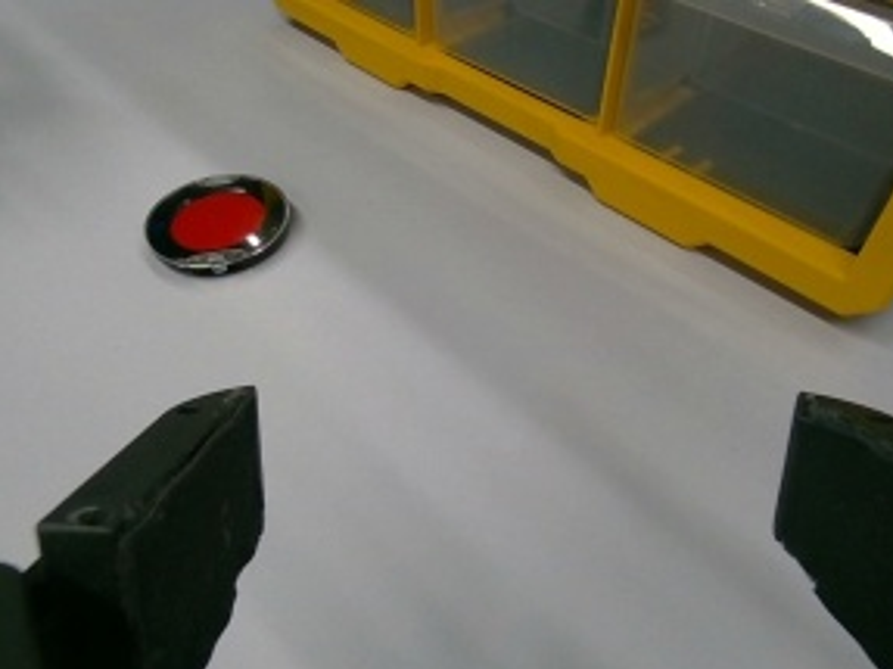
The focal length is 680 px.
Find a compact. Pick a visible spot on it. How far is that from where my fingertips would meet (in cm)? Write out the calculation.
Where the fingertips would meet: pixel (506, 412), depth ≈ 11.2 cm
Compact: pixel (219, 225), depth ≈ 29.5 cm
Ahead = object depth - fingertip depth = 29.5 - 11.2 = 18.3 cm
Right of the fingertips ≈ -11.1 cm
Down from the fingertips ≈ -7.1 cm
Distance = √(ahead² + right² + down²) = √(18.3² + (-11.1)² + (-7.1)²) = 22.6 cm
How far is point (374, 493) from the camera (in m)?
0.219
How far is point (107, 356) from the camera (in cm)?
25.9
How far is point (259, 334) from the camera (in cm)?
26.5
